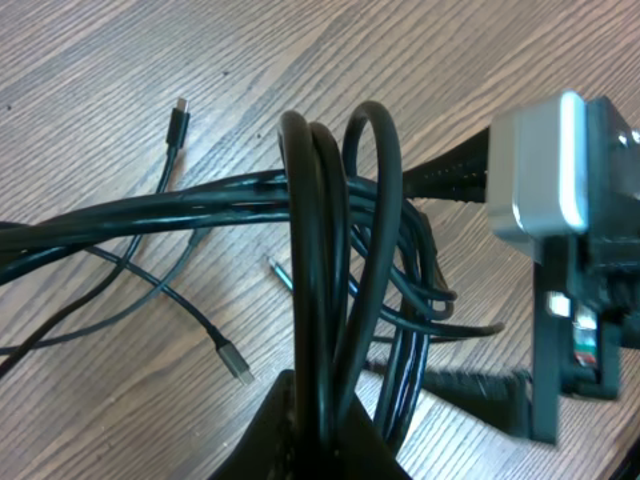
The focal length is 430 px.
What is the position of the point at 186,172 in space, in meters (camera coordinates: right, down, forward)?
(-0.101, -0.051, 0.327)

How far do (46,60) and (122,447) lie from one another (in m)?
0.282

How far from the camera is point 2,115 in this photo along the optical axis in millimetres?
298

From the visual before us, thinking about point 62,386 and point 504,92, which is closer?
point 62,386

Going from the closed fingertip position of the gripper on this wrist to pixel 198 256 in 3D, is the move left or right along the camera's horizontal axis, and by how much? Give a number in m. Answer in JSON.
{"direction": "left", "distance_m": 0.091}

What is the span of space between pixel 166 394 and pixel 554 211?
0.957 ft

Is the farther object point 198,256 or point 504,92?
point 504,92

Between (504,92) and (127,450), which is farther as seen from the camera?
(504,92)

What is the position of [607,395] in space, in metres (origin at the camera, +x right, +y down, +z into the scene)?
(0.100, 0.054, 0.149)

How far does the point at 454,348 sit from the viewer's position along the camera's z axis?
37.6 cm

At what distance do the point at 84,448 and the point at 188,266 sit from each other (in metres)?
0.145

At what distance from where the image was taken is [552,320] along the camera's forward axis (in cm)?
15.8

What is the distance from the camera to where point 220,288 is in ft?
1.079

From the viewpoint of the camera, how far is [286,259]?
0.342m

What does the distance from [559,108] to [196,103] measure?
274 mm

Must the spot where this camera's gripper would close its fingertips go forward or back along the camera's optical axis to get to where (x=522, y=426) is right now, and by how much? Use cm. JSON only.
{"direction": "forward", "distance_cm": 5.8}

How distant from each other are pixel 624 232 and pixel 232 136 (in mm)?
278

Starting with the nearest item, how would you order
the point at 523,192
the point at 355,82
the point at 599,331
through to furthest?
the point at 523,192
the point at 599,331
the point at 355,82

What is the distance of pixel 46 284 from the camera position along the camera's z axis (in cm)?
29.8

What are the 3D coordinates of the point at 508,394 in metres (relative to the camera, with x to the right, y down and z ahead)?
(0.069, 0.057, 0.158)

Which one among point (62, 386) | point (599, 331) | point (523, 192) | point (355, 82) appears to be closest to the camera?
point (523, 192)

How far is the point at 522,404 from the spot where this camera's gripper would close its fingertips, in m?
0.099

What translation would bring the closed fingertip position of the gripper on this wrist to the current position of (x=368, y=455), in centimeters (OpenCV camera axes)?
(0.8, -0.4, -3.6)

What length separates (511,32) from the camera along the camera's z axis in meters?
0.407

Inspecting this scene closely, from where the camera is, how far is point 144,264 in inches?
12.45

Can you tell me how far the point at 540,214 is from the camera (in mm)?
118

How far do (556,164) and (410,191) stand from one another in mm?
127
